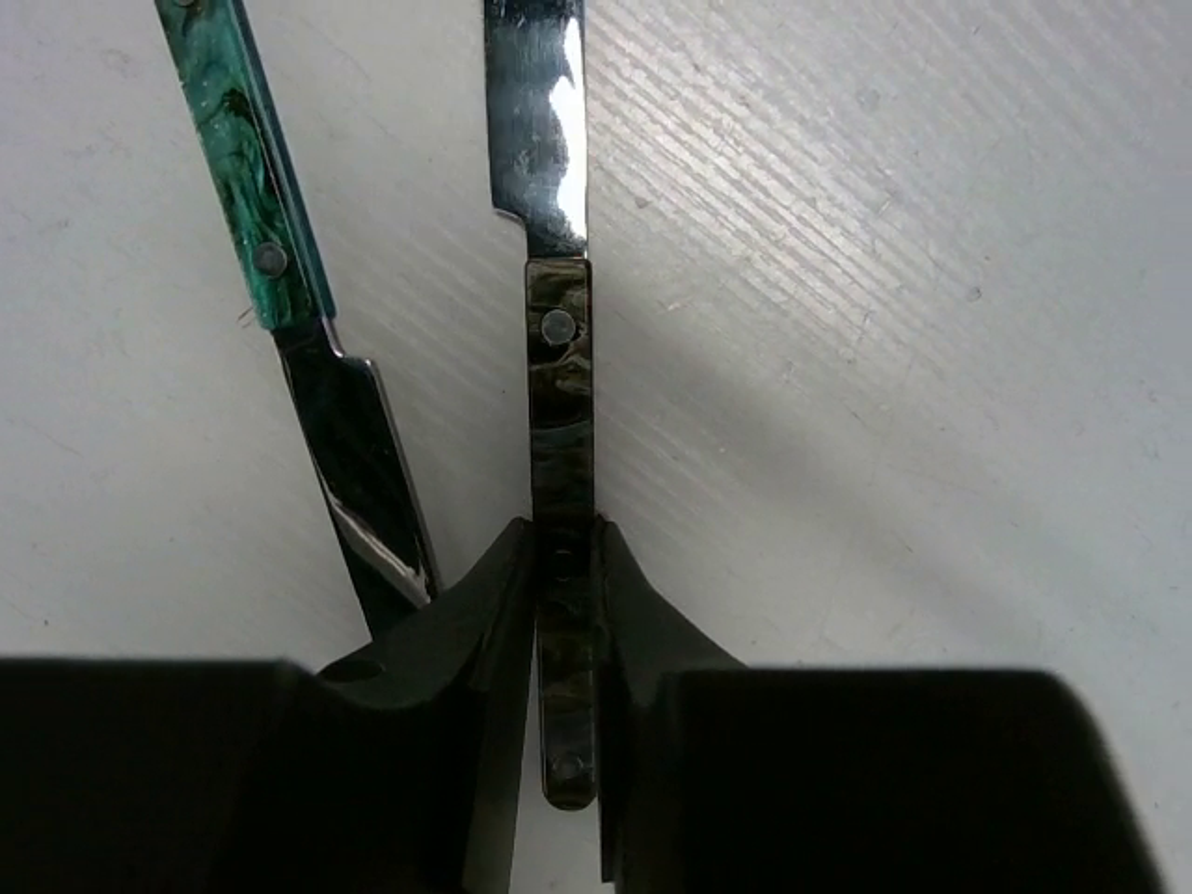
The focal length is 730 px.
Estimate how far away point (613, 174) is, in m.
0.132
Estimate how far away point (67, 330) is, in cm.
14.2
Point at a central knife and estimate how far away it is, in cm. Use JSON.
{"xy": [531, 36], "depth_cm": 12.6}
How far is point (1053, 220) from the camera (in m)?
0.132
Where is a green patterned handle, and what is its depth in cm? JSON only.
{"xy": [209, 36], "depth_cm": 12.6}
